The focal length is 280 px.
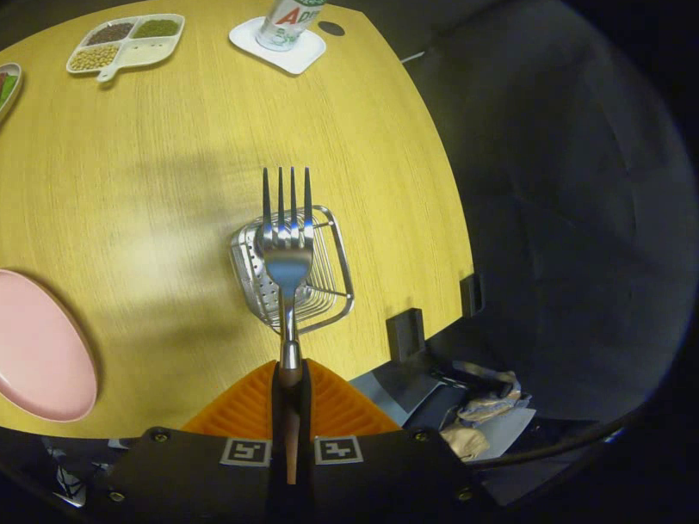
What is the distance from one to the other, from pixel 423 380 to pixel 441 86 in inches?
48.50

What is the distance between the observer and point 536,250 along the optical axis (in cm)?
67.5

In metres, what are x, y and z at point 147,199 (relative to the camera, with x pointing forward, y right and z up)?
(0.223, -0.198, 0.073)

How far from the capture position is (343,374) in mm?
348

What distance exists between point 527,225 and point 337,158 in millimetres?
611

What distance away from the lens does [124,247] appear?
210 millimetres

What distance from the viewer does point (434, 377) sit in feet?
3.543

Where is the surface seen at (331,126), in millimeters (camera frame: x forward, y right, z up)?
(344, -16, 210)

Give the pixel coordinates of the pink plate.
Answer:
(27, 345)

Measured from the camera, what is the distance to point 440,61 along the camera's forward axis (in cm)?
57.8

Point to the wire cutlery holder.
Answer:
[324,277]

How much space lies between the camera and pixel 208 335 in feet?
0.840

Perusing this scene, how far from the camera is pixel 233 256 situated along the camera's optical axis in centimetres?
26.1

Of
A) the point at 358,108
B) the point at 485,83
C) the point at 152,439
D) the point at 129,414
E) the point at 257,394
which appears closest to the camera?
the point at 152,439

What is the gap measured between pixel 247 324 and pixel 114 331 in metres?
0.145

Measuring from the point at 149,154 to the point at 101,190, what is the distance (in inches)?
2.71

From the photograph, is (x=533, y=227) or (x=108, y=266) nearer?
(x=108, y=266)

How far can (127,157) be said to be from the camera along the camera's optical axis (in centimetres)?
20.7

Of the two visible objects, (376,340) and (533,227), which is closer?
(376,340)
